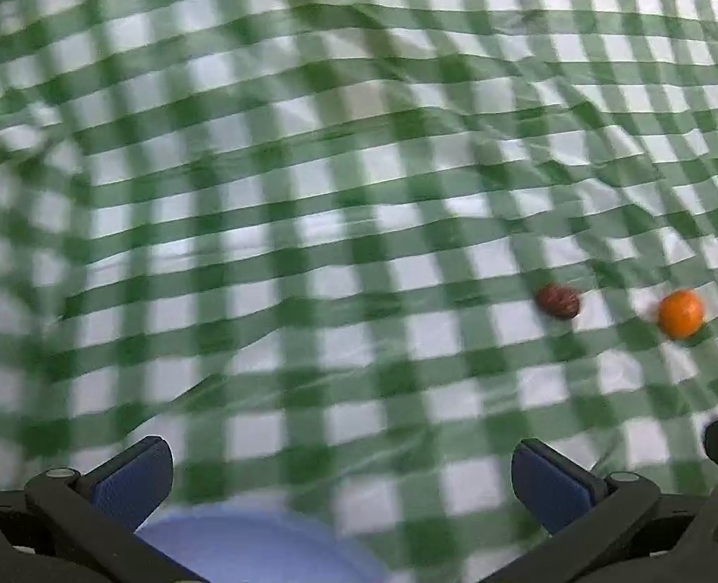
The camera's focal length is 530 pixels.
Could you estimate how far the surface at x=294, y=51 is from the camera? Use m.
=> Roughly 0.412m from the viewpoint.
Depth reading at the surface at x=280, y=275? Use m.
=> About 0.388m from the camera.
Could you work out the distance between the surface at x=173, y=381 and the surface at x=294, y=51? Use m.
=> Around 0.286m, point to point.
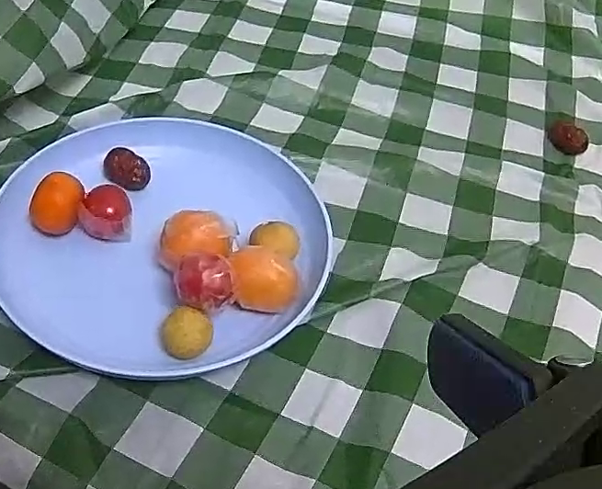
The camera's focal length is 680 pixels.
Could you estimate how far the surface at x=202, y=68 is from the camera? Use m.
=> Roughly 0.530m from the viewpoint.
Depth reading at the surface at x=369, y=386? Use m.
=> About 0.356m from the camera.
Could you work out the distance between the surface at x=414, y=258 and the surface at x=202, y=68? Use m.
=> Around 0.237m, point to point.
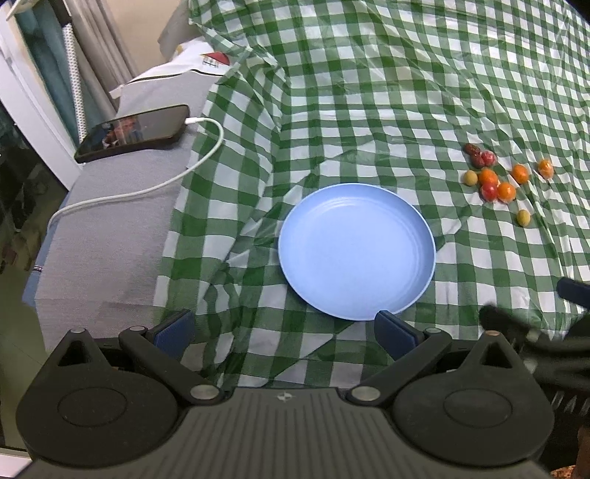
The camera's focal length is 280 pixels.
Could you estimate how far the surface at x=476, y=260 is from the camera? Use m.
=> Roughly 0.314m from the viewpoint.
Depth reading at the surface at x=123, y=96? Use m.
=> About 0.356m from the camera.
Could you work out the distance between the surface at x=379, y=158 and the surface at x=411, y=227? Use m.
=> Around 0.155m, point to point.
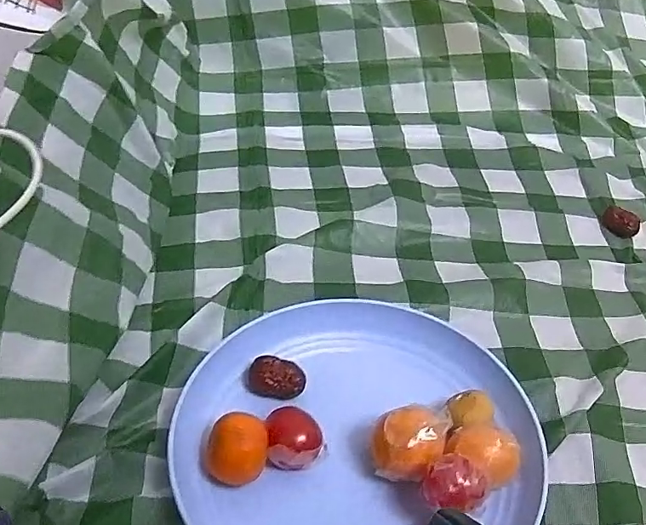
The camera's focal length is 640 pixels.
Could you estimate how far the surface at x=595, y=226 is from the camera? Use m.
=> Roughly 0.500m from the viewpoint.
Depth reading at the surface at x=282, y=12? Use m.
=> About 0.581m from the camera.
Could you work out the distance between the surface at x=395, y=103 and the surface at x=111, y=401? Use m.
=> Around 0.399m, point to point.
